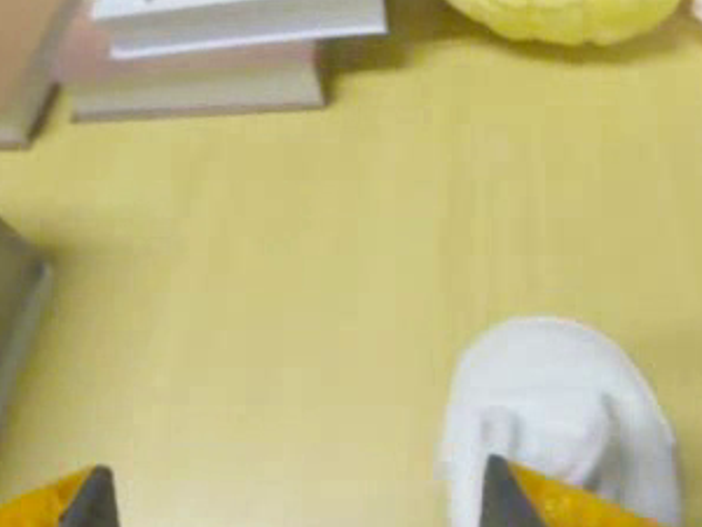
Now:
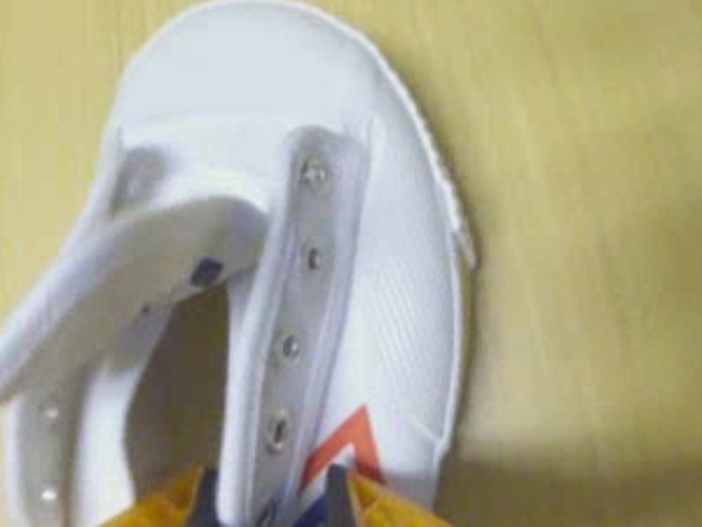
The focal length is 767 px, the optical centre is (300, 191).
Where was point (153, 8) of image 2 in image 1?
[479, 290]
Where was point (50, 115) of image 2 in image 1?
[390, 347]
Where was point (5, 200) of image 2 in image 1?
[342, 397]
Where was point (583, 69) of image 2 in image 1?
out of view
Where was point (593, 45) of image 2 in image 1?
out of view
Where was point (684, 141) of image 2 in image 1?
out of view
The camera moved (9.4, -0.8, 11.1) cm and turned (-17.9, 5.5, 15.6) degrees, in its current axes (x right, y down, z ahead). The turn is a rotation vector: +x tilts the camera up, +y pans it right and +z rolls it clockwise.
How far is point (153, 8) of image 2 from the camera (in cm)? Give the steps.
In image 1: (479, 290)
Lens distortion: too large to triangulate
Estimated depth ~ 24.1 cm
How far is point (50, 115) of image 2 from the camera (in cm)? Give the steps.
In image 1: (390, 347)
Lens distortion: too large to triangulate
Estimated depth ~ 23.8 cm
